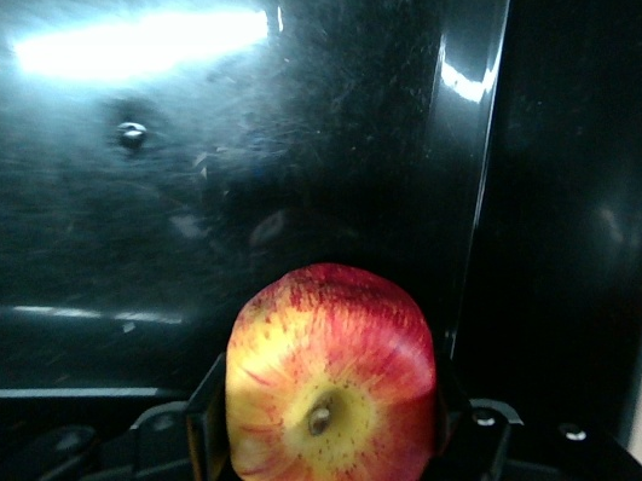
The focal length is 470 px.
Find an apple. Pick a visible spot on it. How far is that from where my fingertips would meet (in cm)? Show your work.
Where the fingertips would meet: at (335, 373), depth ≈ 16.4 cm
Apple: at (330, 378), depth ≈ 12.2 cm
Ahead = object depth − fingertip depth = 12.2 − 16.4 = -4.2 cm
Right of the fingertips ≈ 0.1 cm
Down from the fingertips ≈ -1.5 cm
Distance = √(ahead² + right² + down²) = √((-4.2)² + 0.1² + (-1.5)²) = 4.5 cm
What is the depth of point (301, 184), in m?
0.200
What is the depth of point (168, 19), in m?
0.178
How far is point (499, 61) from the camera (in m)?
0.207
